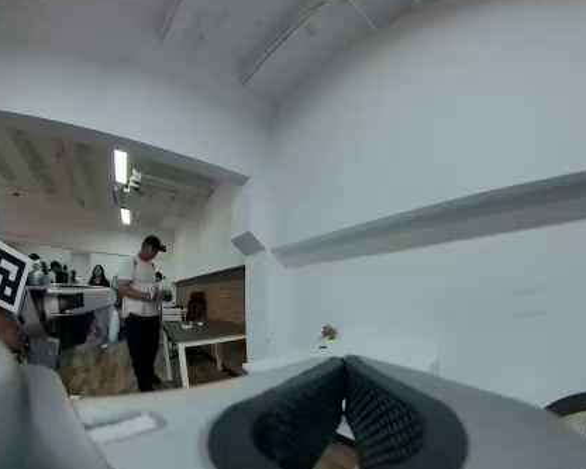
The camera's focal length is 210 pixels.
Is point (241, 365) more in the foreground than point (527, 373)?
No.
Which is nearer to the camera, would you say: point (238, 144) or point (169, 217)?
Point (238, 144).
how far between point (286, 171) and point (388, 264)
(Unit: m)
1.18 m.
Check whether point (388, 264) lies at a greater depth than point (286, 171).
No.
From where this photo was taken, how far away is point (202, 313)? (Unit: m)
3.59 m.
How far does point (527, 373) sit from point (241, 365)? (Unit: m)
2.78 m.
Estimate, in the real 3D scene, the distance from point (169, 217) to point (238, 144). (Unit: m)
4.98 m.
